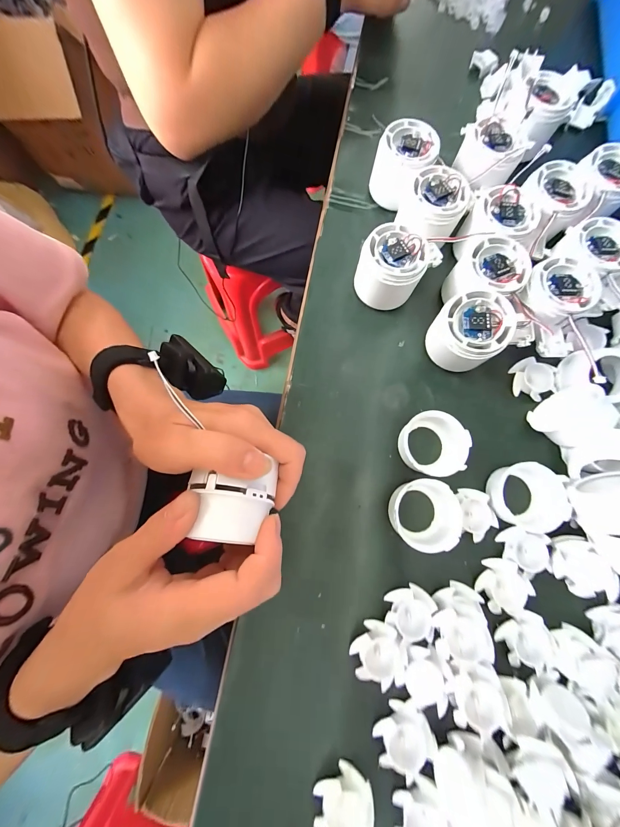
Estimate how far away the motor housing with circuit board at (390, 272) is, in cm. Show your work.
Edge pixels: (415, 233), (369, 307)
True span ≈ 8.2 cm
Span in the image = √((415 - 369)² + (307 - 233)²) = 87 px
Focal length ≈ 290 px
Distance from the camera = focal length × true span / span in the image = 290 × 8.2 / 87 = 27.3 cm
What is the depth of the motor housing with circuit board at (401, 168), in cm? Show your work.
Edge pixels: (430, 125), (371, 198)
True span ≈ 9.7 cm
Span in the image = √((430 - 371)² + (198 - 125)²) = 94 px
Distance from the camera = focal length × true span / span in the image = 290 × 9.7 / 94 = 29.9 cm
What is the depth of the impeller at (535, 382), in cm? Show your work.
Edge pixels: (508, 372), (555, 372)
True span ≈ 4.6 cm
Span in the image = 555 - 508 = 47 px
Distance from the camera = focal length × true span / span in the image = 290 × 4.6 / 47 = 28.4 cm
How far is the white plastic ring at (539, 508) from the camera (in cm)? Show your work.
Edge pixels: (486, 492), (567, 492)
True span ≈ 6.9 cm
Span in the image = 567 - 486 = 81 px
Distance from the camera = focal length × true span / span in the image = 290 × 6.9 / 81 = 24.7 cm
